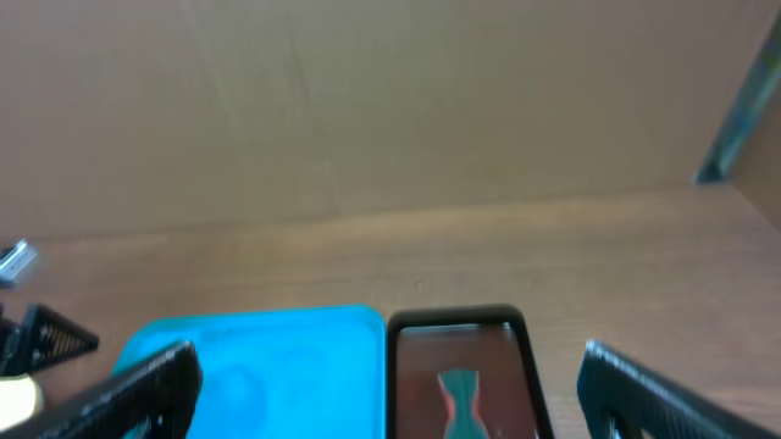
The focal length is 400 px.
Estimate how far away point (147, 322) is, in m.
0.668
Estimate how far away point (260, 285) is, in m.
0.690
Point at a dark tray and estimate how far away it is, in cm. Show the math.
Pixel: (391, 390)
Opposite edges: (387, 371), (536, 371)
Apparent size = 536 - 387 = 149 px
Real size ≈ 19.1 cm
Distance = focal length * real size / apparent size = 400 * 19.1 / 149 = 51.3 cm
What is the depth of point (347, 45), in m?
0.586
